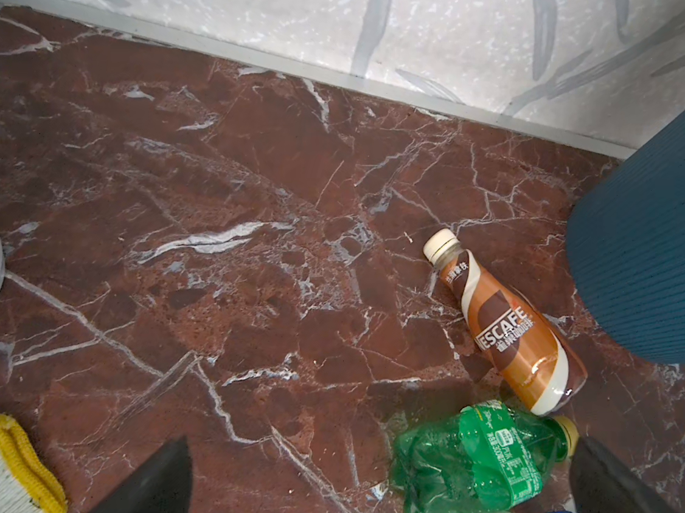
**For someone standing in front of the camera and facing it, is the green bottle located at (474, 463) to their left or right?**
Left

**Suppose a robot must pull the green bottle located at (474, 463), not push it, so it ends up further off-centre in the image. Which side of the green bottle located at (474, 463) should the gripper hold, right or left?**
Right

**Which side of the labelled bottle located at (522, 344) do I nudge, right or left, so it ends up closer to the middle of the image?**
Right

